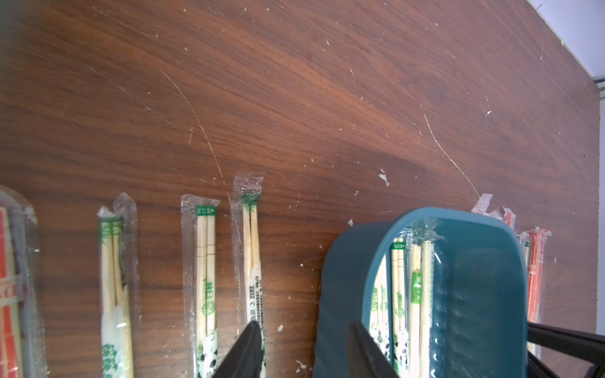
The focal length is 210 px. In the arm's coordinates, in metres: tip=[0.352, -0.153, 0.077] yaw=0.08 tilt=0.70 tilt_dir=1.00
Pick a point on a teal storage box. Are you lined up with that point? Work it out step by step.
Teal storage box: at (480, 294)
Where the gripper would land if lowered vertically: (264, 287)
Gap right in the picture ≈ 0.188 m
Gap up in the picture ≈ -0.021 m
Picture right, in the arm's axes = (cos(yaw), sin(yaw)) = (cos(0.08), sin(0.08)) = (0.997, 0.080)
Picture up, in the arm's axes = (-sin(yaw), cos(yaw)) = (-0.080, 0.997)
Move = gap right × picture right + gap up × picture up = 0.188 × (0.997, 0.080) + (-0.021) × (-0.080, 0.997) = (0.189, -0.006) m
Target = tip + move = (0.352, -0.153) + (0.189, -0.006) = (0.541, -0.159) m
Length of the move = √(0.189² + (-0.006)²) = 0.189 m
Lined up (within 0.02 m)? 0.189 ≥ 0.02, so no
